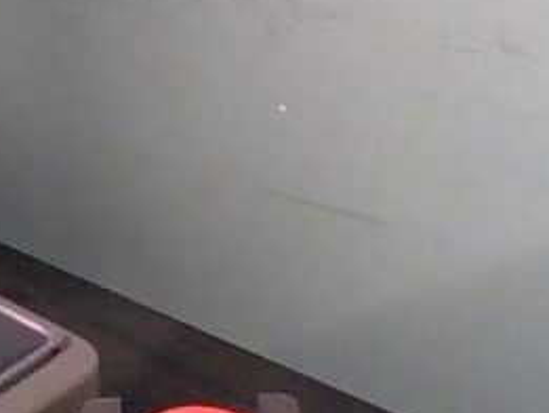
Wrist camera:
In this image, the depth of pixel [404, 342] is roughly 832 millimeters.
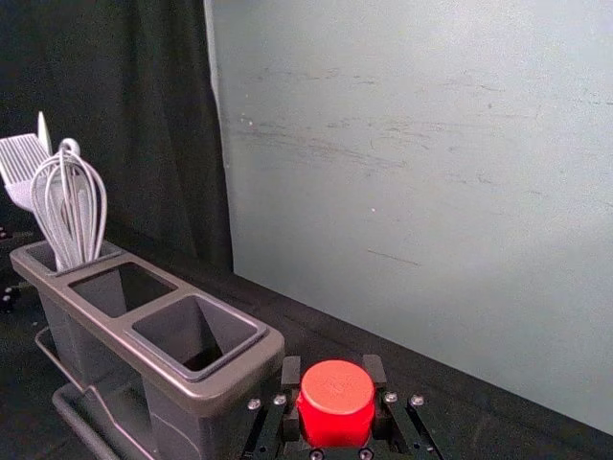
In this image, the depth of the black curtain at [125, 115] is roughly 807 millimeters.
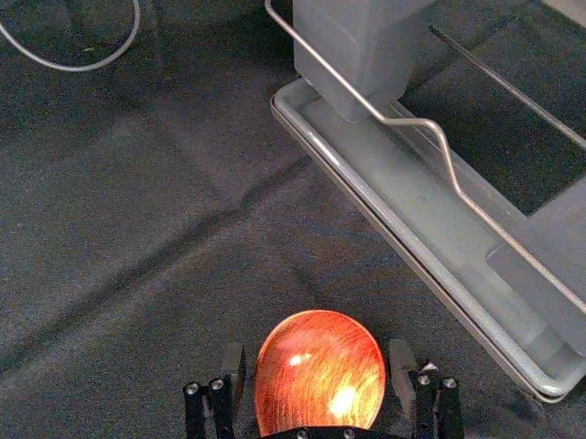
In this image, the depth of pixel [265, 35] is roughly 289 millimeters.
